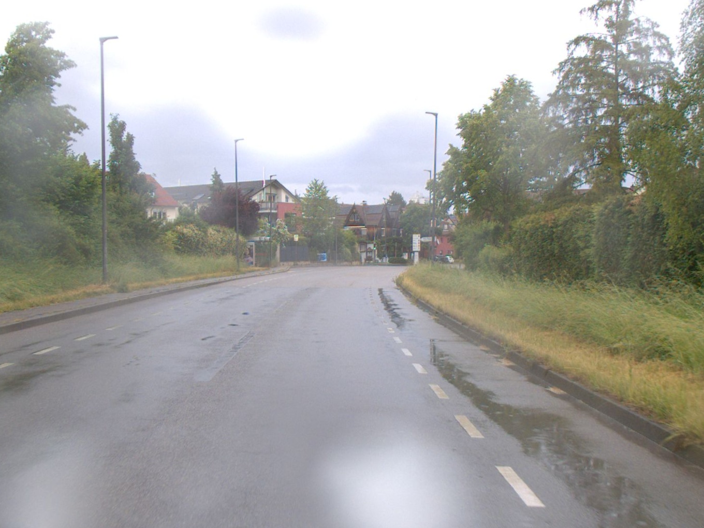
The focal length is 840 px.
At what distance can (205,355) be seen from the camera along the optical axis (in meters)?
12.3

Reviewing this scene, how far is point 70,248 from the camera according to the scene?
2774cm

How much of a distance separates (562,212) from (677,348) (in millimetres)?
20040

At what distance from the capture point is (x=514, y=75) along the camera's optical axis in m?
53.2

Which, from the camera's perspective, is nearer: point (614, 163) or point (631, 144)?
point (631, 144)

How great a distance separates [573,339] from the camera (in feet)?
41.2

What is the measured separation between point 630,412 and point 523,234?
1069 inches

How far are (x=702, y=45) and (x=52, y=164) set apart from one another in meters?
19.2

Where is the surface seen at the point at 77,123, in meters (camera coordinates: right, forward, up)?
(-8.82, 26.58, 4.29)

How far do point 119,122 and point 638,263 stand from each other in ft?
97.4

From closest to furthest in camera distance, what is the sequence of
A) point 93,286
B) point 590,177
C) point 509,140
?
point 93,286 → point 590,177 → point 509,140

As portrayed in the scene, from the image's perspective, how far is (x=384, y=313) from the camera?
22.1 m

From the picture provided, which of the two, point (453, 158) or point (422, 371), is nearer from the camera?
point (422, 371)

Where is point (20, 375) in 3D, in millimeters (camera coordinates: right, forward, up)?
(-4016, 10043, -1283)

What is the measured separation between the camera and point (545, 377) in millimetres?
10739

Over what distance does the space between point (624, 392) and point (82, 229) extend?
26.7m

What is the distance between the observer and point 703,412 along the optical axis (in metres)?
6.79

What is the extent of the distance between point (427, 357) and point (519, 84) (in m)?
42.7

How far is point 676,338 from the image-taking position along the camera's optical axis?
31.1 ft

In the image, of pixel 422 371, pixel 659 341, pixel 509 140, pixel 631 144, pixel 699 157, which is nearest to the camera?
pixel 659 341

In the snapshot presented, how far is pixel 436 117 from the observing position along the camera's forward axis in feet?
138

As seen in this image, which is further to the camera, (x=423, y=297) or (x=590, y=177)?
(x=590, y=177)

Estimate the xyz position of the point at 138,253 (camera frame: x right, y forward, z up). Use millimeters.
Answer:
(-9785, 38100, 445)
